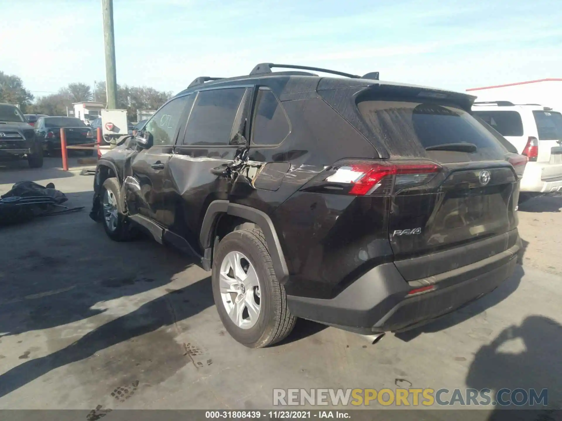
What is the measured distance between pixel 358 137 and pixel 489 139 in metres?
1.29

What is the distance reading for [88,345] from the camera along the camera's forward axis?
10.4ft

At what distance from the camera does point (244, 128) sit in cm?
327

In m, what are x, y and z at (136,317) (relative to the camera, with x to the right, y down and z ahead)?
(-1.20, 0.89, 3.62)

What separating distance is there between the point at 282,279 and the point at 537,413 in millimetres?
1709

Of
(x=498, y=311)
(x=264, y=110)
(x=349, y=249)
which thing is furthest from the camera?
(x=498, y=311)

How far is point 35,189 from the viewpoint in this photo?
7.24 meters

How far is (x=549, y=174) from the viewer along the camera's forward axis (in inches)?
280

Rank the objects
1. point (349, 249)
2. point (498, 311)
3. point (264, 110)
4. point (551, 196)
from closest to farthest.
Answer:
point (349, 249) < point (264, 110) < point (498, 311) < point (551, 196)

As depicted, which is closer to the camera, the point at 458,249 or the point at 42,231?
the point at 458,249

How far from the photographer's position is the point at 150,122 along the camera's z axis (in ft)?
16.0

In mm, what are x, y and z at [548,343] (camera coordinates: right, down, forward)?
(2059, 1030, 3365)

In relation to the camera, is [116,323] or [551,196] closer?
[116,323]

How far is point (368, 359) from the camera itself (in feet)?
10.2

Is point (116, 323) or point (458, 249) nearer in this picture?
point (458, 249)

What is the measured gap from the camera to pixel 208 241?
3.51 m

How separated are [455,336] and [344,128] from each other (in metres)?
1.99

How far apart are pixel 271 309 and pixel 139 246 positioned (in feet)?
10.5

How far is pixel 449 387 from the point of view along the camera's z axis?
281 cm

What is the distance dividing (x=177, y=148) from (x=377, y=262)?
242 centimetres

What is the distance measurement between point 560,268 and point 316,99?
13.4 feet

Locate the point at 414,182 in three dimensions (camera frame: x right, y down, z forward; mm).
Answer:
(728, -154, 2383)

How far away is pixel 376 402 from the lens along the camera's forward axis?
2.68 metres
